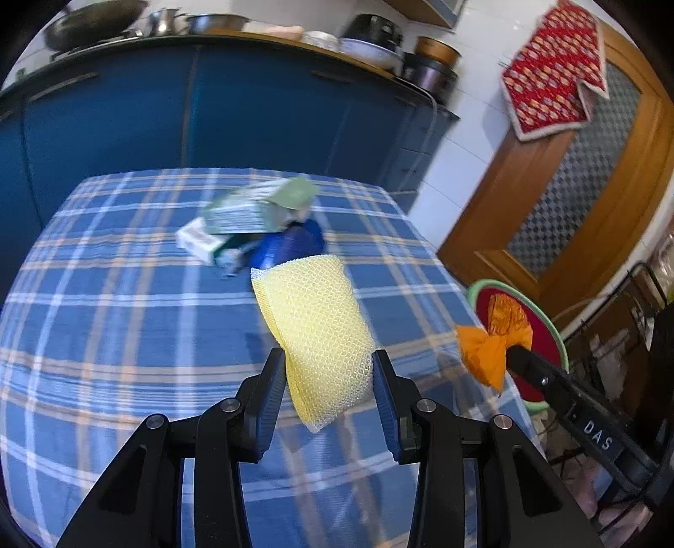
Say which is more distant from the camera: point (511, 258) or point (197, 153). Looks like point (511, 258).
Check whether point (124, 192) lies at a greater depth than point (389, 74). no
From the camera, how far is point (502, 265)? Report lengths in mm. The camera is 1132 mm from point (502, 265).
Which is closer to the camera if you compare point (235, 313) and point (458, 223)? Should be point (235, 313).
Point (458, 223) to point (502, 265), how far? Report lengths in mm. ~325 mm
